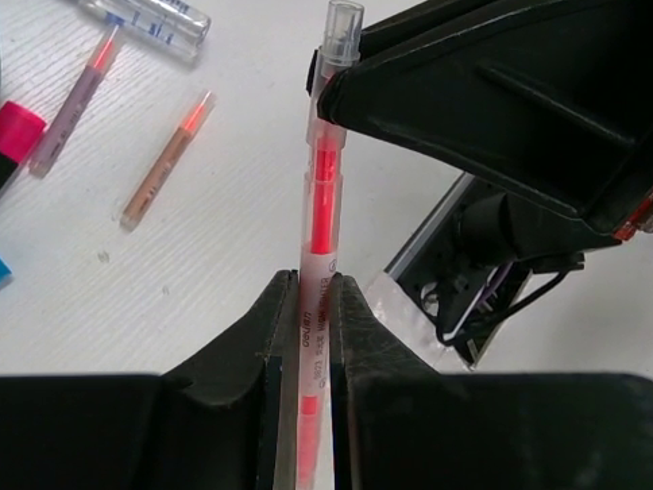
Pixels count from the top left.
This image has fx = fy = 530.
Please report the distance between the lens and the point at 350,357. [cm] 8.6 cm
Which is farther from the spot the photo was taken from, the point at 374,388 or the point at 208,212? the point at 208,212
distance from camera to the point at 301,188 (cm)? 42.8 cm
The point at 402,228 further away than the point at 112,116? yes
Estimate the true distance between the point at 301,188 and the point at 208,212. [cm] 8.0 cm
